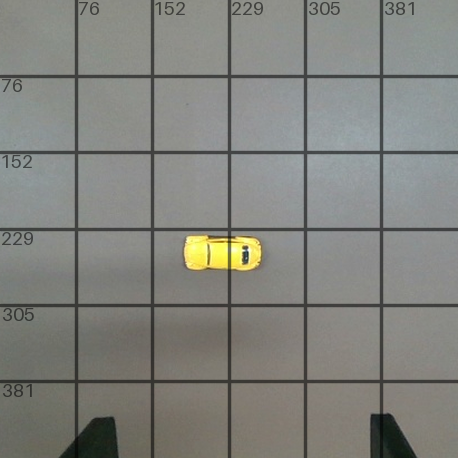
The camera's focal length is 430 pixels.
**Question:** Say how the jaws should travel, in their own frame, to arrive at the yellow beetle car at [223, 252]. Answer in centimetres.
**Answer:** 5.1 cm left, 2.9 cm up and 41.1 cm forward in the hand's frame.

